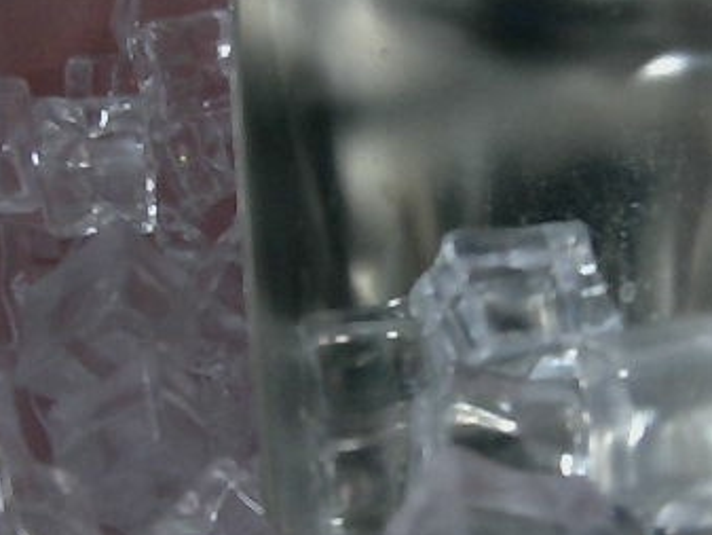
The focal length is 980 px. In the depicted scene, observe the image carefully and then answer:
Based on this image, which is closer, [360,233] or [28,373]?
[28,373]

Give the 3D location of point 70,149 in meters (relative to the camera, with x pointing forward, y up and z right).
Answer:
(0.170, 0.021, -0.049)

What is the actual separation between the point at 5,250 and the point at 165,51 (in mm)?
52

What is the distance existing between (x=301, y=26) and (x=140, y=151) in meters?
0.04

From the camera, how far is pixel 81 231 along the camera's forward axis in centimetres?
16.8

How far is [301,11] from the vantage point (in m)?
0.18

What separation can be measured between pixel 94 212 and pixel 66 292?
22 millimetres

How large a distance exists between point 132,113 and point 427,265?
0.197 feet

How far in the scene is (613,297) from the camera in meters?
0.17

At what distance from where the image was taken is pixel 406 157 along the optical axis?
17.5cm

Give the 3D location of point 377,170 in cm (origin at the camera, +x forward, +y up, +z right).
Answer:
(17.4, 1.7, 0.4)

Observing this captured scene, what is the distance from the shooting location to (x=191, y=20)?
192mm

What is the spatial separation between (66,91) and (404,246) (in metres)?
0.08

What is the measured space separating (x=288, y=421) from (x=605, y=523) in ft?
0.15

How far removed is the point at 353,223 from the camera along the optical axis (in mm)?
170

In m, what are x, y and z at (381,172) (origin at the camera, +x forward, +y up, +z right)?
(0.174, 0.017, 0.004)

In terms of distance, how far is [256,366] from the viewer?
0.472ft

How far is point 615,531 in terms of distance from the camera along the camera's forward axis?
11.7 centimetres

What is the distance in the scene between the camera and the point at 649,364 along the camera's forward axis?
13.5 centimetres
